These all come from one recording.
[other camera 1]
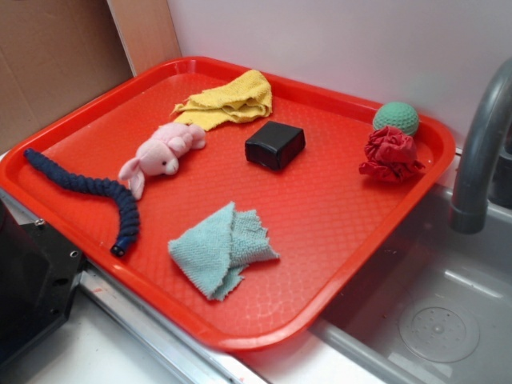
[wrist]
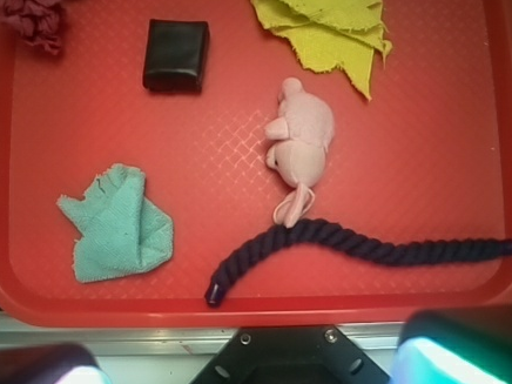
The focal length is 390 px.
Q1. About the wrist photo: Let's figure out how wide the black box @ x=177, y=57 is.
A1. Around 41 mm, I'd say.

